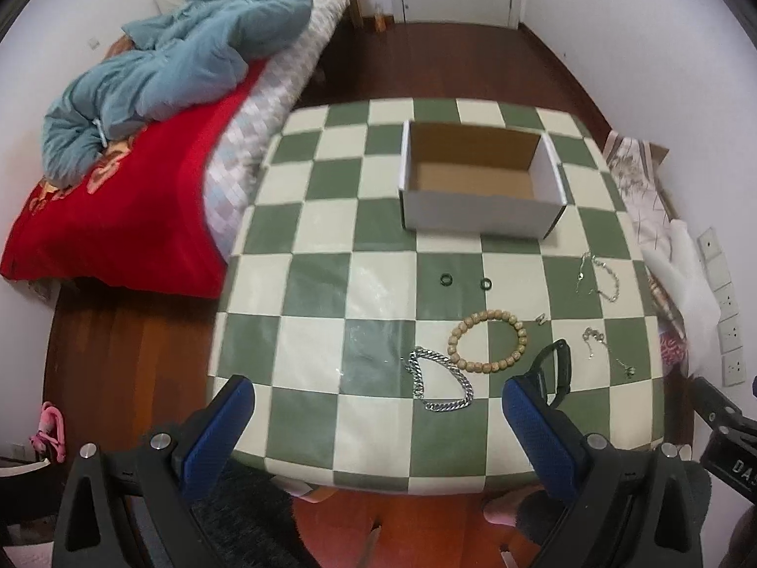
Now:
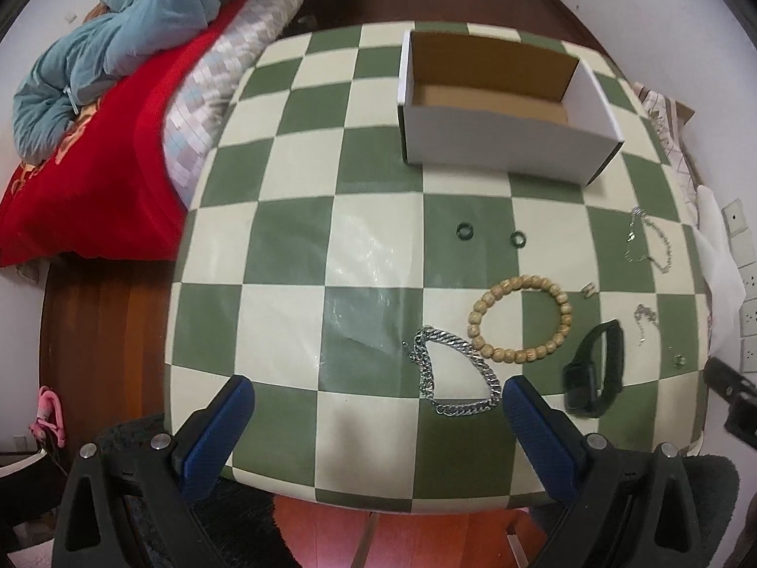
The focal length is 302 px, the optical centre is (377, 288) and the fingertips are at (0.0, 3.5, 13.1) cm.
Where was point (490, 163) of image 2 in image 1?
[466, 228]
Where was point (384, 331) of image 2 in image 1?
[387, 350]
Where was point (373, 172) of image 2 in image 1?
[380, 235]
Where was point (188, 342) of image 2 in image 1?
[232, 358]
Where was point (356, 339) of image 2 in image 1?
[367, 356]
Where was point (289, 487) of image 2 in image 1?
[312, 471]
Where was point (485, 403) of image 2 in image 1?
[461, 402]
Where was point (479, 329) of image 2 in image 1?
[455, 349]
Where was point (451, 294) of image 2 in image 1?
[436, 324]
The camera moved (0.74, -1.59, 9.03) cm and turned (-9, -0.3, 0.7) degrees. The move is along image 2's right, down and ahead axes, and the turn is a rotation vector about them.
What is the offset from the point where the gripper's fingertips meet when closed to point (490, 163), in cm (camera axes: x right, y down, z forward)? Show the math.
Match in image 1: (466, 228)
Lens distortion: too large to triangulate
Depth by eye ≈ 22.9 cm
Right of the camera ≈ 9.7 cm
Down from the camera ≈ -10.7 cm
Offset = (right, down, depth) − fingertips = (9.7, -10.7, 22.9) − (0.0, 3.5, 13.1) = (9.7, -14.2, 9.8) cm
If I closed now, would that point be between the fingertips? no
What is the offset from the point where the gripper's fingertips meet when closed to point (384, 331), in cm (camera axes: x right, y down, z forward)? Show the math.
Match in image 1: (387, 350)
Lens distortion: small
Corrected for the turn = (387, 350) rotated by (9, 0.3, -0.7) degrees = (389, 302)
Disparity in y = 302 − 331 = -29 px
Pixels from centre = 302 − 288 = 14 px
Depth = (focal length × move down − pixels from centre × move ahead) ÷ disparity = (302 × (-1.59) − 14 × 9.03) ÷ (-29) = (-480.18 − 126.42) ÷ (-29) = -606.6 ÷ (-29) = 20.9 cm
Right of the camera = (x − centre x) × depth ÷ focal length = (384 − 377) × 20.9 ÷ 302 = 0.5 cm
Down from the camera = (y − centre y) × depth ÷ focal length = (331 − 288) × 20.9 ÷ 302 = 3.0 cm
Offset = (right, down, depth) − fingertips = (0.5, 3.0, 20.9) − (0.0, 3.5, 13.1) = (0.5, -0.5, 7.8) cm
If I closed now, would that point be between the fingertips? no
